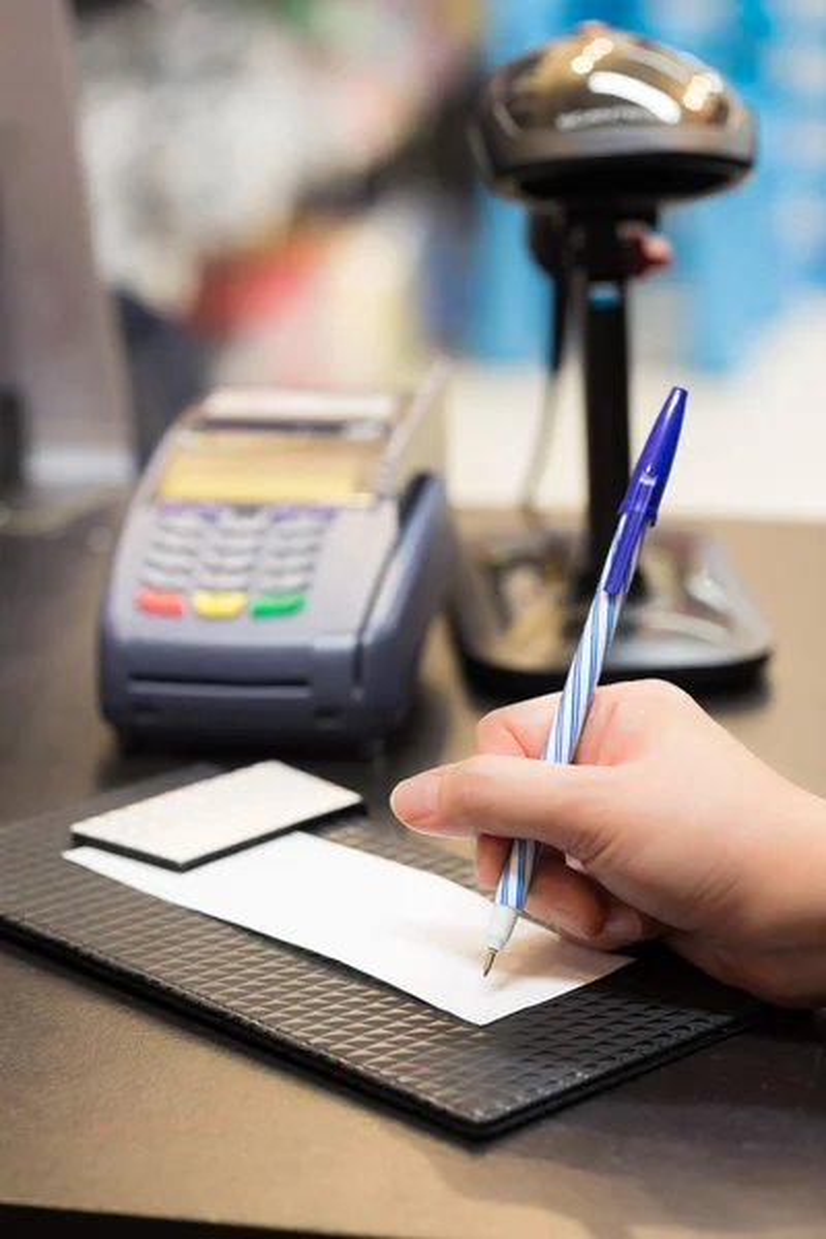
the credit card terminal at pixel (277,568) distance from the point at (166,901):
0.176 meters
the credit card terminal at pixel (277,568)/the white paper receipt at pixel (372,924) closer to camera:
the white paper receipt
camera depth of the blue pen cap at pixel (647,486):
0.681 meters
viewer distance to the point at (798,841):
0.644 meters
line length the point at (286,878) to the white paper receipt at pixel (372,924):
0.037 meters
